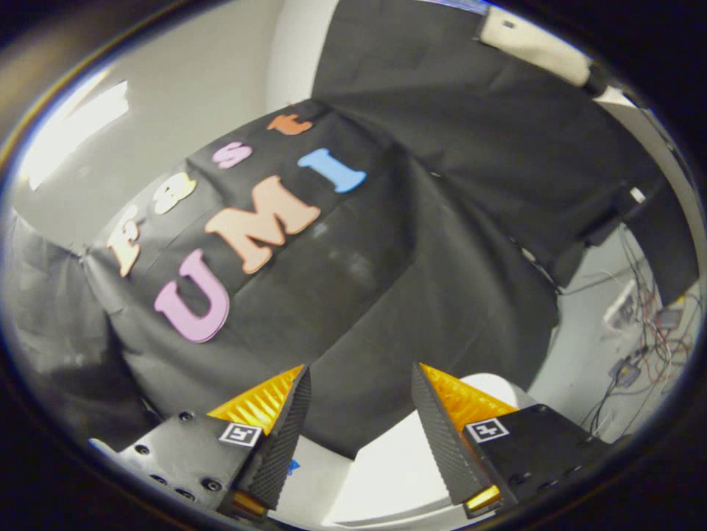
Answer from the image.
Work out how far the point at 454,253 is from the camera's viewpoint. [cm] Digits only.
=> 78.3
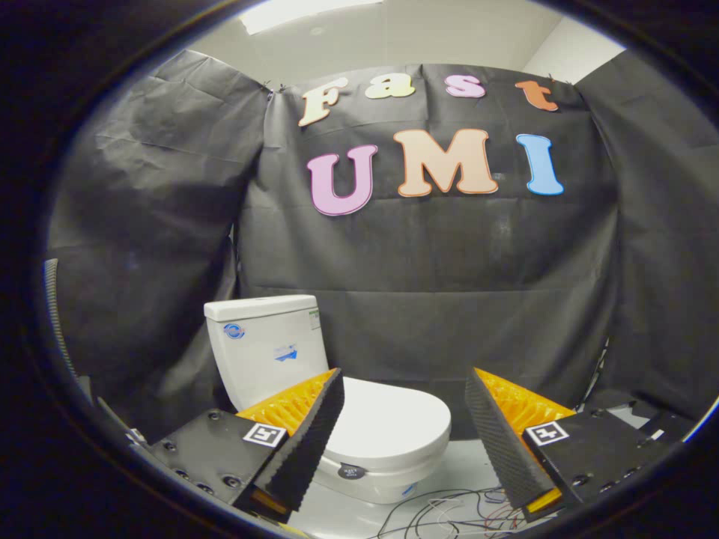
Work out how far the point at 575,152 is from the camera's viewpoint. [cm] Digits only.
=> 55.1
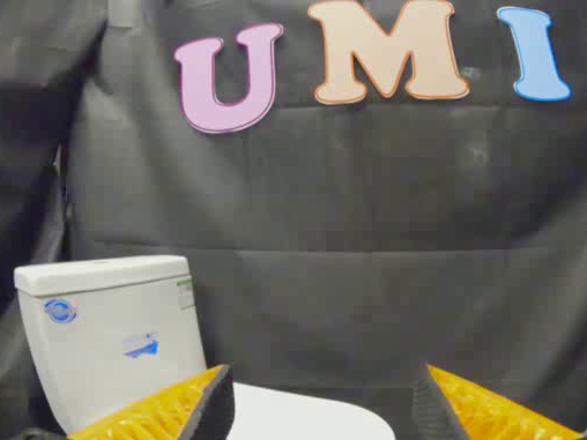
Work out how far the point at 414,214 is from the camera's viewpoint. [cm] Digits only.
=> 75.4
